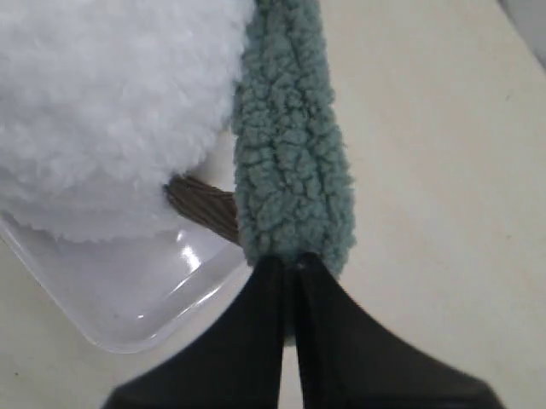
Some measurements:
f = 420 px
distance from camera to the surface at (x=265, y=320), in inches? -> 3.2 inches
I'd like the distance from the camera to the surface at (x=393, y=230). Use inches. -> 14.1 inches
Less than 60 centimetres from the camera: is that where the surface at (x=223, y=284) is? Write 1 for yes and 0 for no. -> 1
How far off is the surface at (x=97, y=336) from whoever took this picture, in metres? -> 0.262 metres
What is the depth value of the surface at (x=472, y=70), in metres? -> 0.415 metres
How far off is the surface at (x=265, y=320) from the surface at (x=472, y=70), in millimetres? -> 413 millimetres
